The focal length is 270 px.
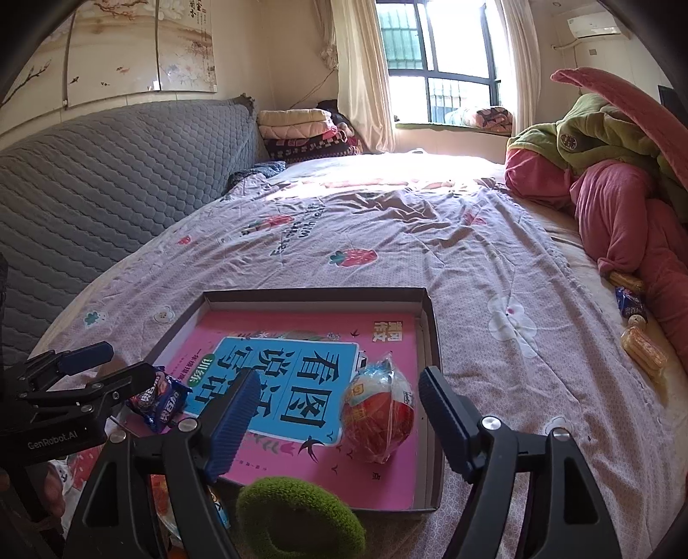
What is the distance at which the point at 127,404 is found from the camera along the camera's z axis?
0.191 metres

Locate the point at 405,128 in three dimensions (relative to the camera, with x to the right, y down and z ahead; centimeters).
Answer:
(65.2, -175.4, 221.1)

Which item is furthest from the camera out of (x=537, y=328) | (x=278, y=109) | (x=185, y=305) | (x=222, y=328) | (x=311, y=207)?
(x=278, y=109)

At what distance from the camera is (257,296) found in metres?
0.332

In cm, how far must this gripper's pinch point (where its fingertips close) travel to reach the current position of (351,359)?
12.4

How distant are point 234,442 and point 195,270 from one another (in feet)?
1.485

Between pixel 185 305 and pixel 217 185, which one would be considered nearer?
pixel 185 305

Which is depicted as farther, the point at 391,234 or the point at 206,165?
the point at 206,165

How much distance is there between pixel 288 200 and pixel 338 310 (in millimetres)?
531

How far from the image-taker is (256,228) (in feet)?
1.871

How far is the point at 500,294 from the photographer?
0.299 m

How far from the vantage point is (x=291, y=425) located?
0.197 m

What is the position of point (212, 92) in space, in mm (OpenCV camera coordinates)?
(-887, -1434, 1220)

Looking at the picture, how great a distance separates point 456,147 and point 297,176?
6.670ft

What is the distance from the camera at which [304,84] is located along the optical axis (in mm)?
1958

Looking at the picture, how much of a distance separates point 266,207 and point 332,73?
89.88 inches

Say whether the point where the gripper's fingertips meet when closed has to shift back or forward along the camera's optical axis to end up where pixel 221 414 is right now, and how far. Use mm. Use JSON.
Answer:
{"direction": "back", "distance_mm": 51}

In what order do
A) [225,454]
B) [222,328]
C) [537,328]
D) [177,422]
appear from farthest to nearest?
1. [222,328]
2. [537,328]
3. [177,422]
4. [225,454]

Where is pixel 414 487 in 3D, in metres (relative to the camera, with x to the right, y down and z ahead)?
(0.048, 0.123, 0.138)

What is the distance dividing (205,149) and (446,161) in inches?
45.62

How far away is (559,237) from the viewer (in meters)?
0.426

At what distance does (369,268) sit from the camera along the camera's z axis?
15.58 inches

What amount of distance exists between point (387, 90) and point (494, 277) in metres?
2.525

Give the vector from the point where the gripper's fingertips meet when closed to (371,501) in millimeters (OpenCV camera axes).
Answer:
(18, 95, 7)

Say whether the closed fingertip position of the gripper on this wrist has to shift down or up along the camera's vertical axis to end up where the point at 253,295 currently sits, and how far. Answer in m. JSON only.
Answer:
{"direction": "up", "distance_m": 0.044}

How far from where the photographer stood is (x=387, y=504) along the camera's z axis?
0.132 metres

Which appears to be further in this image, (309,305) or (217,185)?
(217,185)
